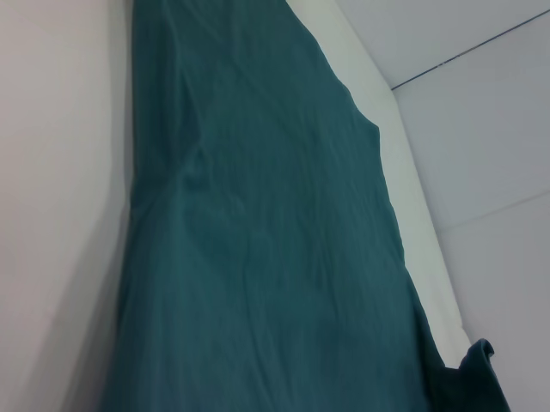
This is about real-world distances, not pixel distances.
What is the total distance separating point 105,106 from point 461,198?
2.793 feet

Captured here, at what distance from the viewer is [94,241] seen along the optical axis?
238 millimetres

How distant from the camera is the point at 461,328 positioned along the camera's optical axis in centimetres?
86.7

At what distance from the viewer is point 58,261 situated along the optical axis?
0.217 m

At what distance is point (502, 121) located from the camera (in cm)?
101.0

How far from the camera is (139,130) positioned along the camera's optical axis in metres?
0.296

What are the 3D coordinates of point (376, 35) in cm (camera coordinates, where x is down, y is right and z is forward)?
(-34.9, 21.5, 105.5)

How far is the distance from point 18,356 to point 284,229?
0.806 feet

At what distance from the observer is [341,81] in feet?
2.445

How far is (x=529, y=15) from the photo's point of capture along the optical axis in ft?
3.421

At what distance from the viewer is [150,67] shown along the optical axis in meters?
0.317

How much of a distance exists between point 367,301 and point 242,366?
24.4 centimetres

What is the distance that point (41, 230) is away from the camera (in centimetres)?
21.6

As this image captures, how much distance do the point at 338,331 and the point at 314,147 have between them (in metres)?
0.210

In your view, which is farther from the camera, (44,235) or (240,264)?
(240,264)

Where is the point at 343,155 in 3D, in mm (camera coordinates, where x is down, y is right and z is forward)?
(-65, 90, 633)

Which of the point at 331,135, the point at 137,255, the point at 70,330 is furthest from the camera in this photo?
the point at 331,135

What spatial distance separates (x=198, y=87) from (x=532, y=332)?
28.27 inches

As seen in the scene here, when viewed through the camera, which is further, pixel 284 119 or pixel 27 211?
pixel 284 119

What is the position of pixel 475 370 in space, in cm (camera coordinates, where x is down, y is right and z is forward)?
(16.6, 21.2, 54.4)

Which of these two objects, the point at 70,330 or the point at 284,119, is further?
the point at 284,119

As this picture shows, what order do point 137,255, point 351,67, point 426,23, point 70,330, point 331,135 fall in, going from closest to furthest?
point 70,330 < point 137,255 < point 331,135 < point 351,67 < point 426,23

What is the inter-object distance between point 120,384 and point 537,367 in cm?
79.6
